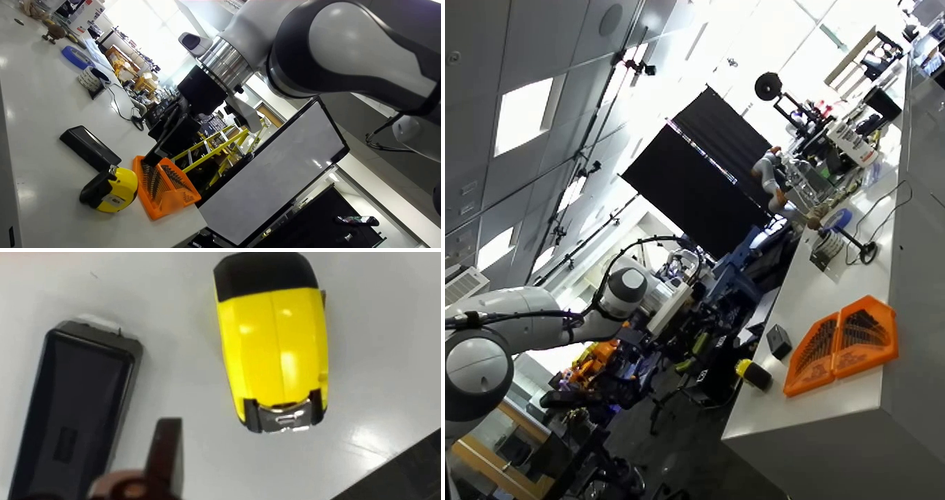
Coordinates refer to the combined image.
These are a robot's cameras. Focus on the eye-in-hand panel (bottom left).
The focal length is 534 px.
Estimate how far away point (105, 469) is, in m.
0.303
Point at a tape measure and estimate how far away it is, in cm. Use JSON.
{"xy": [274, 341], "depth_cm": 22.4}
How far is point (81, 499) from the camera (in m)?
0.302
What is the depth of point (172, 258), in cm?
29.2
